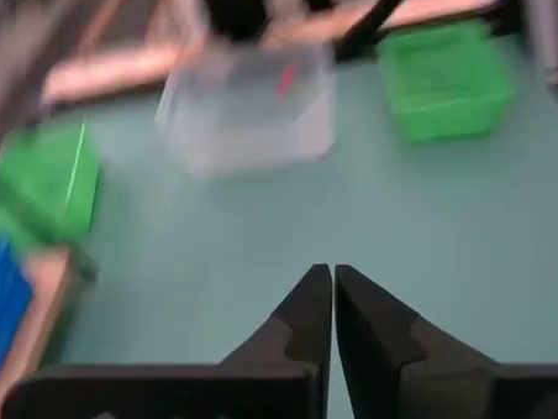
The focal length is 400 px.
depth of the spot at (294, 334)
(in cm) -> 6.6 cm.
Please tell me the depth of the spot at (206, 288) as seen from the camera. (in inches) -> 15.3 in.
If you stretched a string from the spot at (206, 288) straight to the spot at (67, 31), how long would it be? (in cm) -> 343.0 cm.
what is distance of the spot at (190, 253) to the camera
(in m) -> 0.422 m.
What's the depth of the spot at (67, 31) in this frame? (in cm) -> 309.9 cm.
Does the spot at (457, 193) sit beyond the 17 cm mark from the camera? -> Yes.
